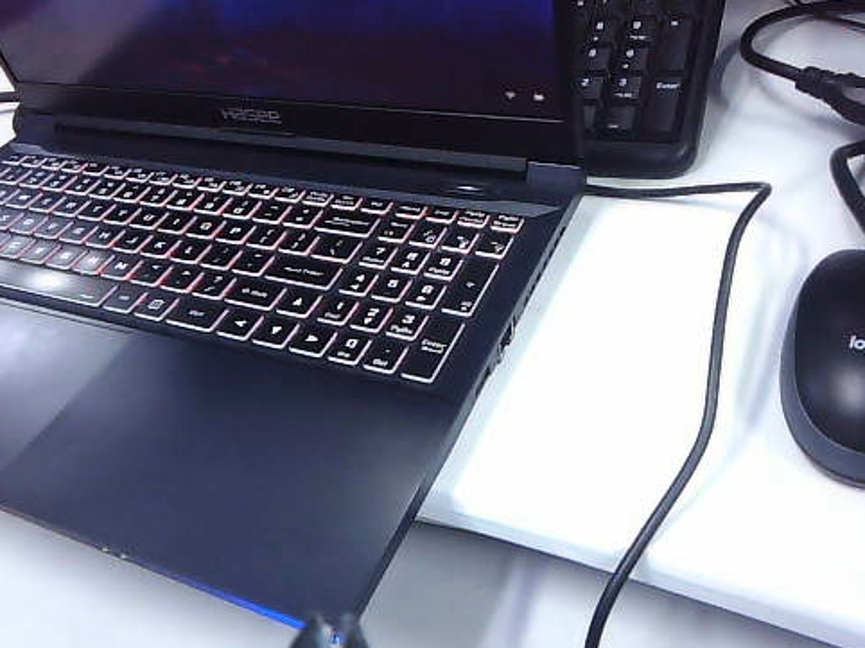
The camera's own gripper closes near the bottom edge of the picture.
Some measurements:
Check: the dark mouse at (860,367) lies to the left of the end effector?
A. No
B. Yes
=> A
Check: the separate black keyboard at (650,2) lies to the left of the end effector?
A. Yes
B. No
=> B
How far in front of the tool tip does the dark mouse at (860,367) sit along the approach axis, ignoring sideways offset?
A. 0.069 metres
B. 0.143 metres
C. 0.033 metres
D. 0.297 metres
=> B
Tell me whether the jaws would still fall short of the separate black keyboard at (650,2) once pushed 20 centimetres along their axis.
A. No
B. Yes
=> B
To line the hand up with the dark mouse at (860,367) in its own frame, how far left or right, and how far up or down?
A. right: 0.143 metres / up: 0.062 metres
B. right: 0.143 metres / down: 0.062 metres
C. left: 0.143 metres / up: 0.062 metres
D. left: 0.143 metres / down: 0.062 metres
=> B
